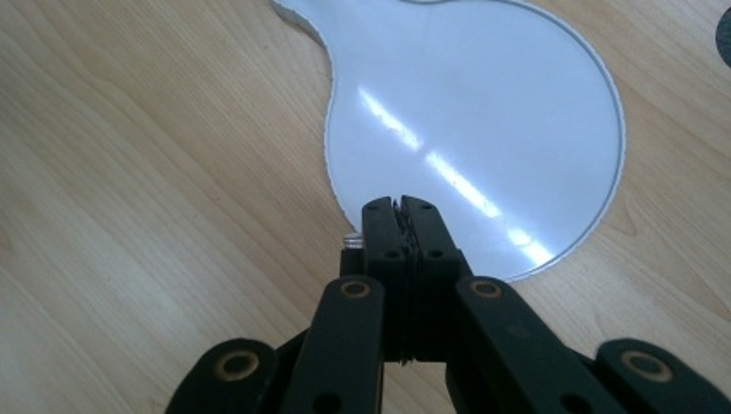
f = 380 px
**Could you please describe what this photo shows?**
A black gripper reaches in from the bottom of the view, above a light wood-grain surface. Beyond its tips lies a flat, glossy white object with a rounded end and a narrower part that runs out of view at the top. A broken streak of light reflects off its shiny face.

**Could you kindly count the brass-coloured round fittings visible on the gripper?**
There are four brass-coloured round fittings.

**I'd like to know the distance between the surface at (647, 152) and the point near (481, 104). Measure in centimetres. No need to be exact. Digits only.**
10

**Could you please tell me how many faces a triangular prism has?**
A triangular prism has five faces.

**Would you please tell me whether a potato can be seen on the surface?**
No, there is no potato in view.

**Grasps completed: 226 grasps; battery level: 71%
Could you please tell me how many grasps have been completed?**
226 grasps have been completed.

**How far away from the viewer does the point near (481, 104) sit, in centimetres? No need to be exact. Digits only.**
22

